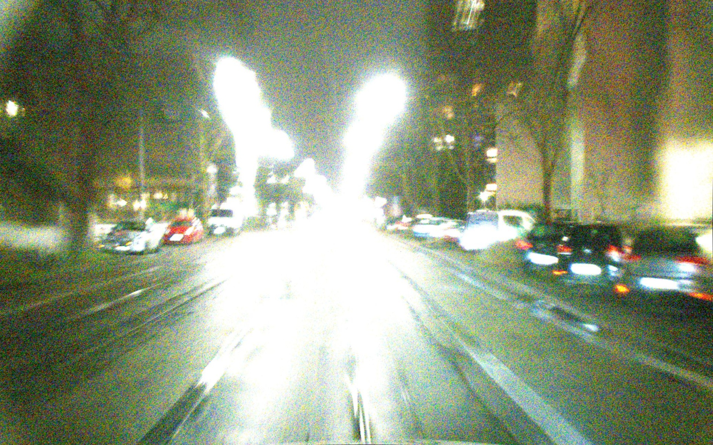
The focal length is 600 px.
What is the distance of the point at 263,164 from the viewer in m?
71.1

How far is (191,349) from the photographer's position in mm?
6915

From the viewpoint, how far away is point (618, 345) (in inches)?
298

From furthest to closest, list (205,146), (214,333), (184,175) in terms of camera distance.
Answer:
(184,175) → (205,146) → (214,333)

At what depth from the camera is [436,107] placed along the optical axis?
118 ft

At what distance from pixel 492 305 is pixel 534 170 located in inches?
1725

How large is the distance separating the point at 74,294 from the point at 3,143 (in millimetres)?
27632

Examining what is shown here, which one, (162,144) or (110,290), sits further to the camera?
(162,144)

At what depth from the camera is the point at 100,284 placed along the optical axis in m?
14.1

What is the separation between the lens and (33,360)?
6.45m

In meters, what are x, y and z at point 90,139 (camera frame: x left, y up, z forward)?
(9.56, 2.65, 21.08)

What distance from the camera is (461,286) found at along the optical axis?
13.9 meters

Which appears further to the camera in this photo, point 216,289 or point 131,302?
point 216,289

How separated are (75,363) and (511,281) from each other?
11005 millimetres

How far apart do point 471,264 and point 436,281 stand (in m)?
5.17

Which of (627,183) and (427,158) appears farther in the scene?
(427,158)

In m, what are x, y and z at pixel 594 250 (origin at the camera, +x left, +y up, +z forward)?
(-4.82, -0.63, 12.45)

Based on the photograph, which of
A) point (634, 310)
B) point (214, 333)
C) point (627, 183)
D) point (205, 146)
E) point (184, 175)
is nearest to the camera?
point (214, 333)

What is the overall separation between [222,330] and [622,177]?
2984cm

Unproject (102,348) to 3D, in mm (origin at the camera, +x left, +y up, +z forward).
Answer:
(3096, -1475, 7138)

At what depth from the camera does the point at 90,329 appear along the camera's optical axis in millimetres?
8194

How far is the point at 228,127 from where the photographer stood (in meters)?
39.2

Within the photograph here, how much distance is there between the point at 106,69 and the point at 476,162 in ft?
69.0
